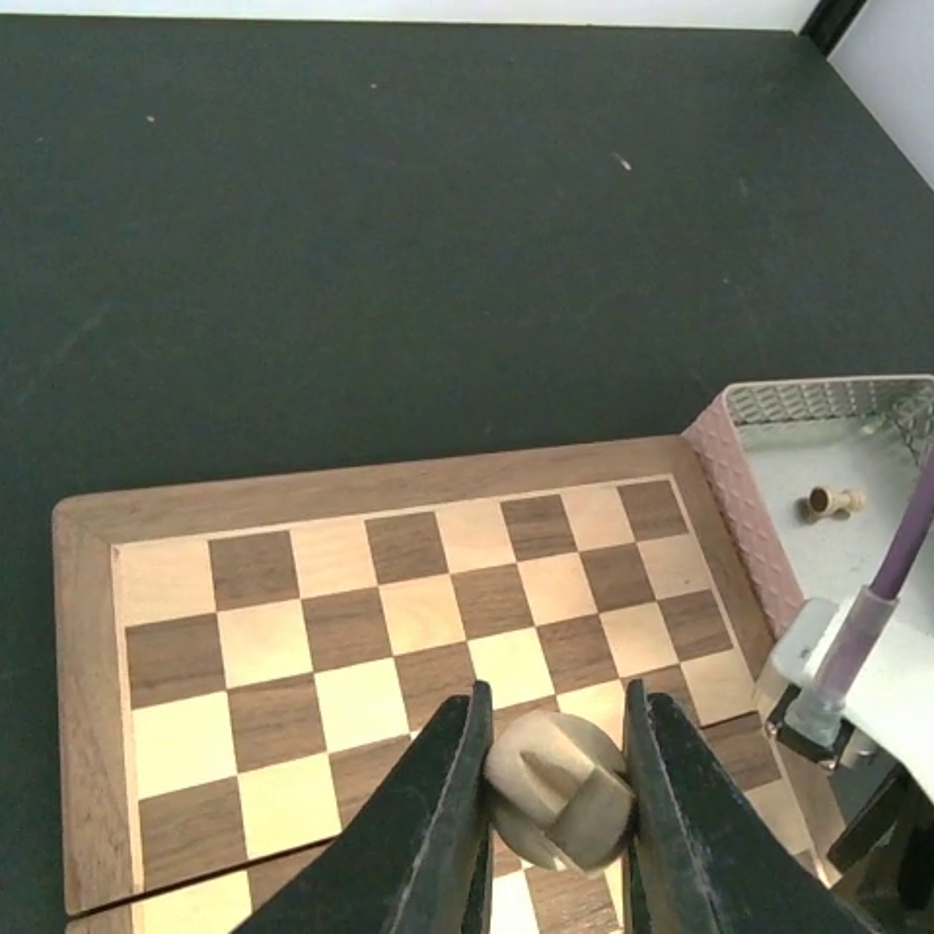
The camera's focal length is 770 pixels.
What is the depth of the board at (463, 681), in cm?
30.6
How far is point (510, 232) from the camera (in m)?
0.466
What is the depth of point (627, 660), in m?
0.331
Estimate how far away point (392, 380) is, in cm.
38.7
